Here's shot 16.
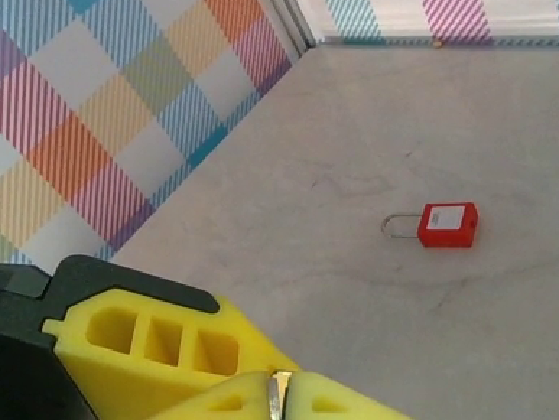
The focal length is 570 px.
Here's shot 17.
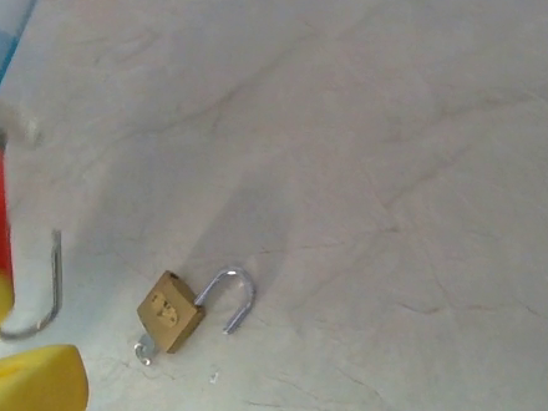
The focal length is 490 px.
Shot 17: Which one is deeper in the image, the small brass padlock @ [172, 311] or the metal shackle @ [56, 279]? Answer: the metal shackle
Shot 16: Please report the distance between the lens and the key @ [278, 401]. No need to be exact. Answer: 8 centimetres
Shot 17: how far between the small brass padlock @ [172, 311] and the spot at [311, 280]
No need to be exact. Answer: 11 centimetres
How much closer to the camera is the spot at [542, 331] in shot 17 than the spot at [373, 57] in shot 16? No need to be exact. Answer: 58 centimetres
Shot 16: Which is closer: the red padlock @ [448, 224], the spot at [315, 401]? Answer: the spot at [315, 401]
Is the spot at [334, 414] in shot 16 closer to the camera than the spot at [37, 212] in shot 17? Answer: yes
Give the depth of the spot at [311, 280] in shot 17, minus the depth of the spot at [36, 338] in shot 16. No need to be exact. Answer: 20 centimetres
